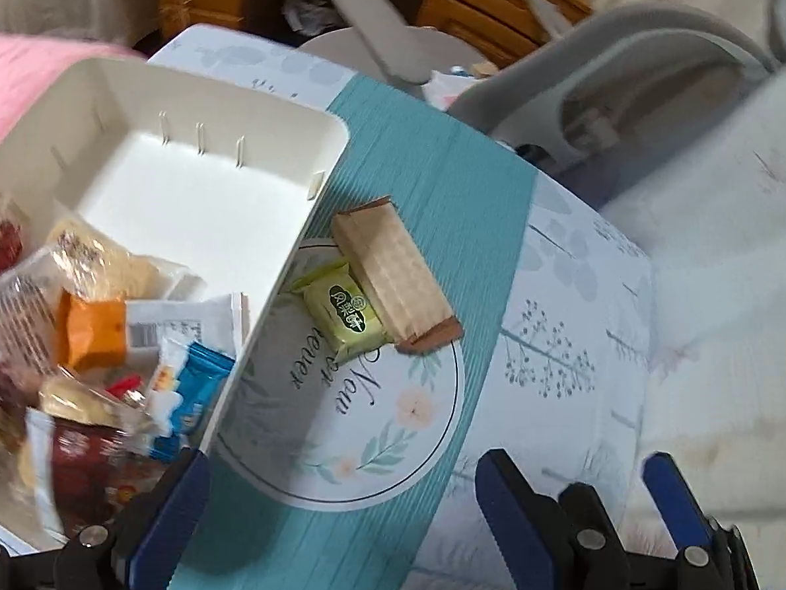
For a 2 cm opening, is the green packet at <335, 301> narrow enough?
No.
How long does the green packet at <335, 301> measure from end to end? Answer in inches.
That's around 2.8 in.
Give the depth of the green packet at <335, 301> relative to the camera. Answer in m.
The green packet at <335, 301> sits about 0.290 m away.
